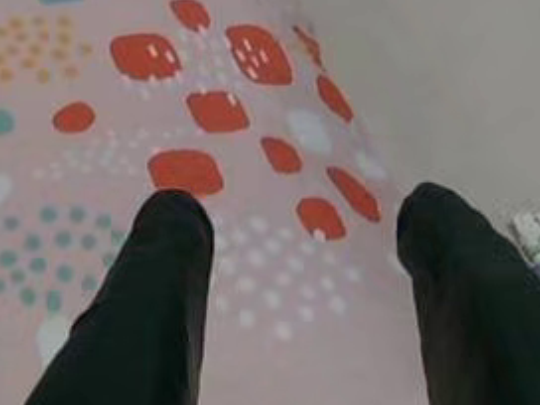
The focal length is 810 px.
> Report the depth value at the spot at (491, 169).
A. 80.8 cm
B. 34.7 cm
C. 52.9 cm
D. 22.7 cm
C
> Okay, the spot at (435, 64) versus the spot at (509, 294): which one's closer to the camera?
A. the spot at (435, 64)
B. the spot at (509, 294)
B
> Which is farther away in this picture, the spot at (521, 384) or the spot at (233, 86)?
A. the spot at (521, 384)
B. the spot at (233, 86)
B
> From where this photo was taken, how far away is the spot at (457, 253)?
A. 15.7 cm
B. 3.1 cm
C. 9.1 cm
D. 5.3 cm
C
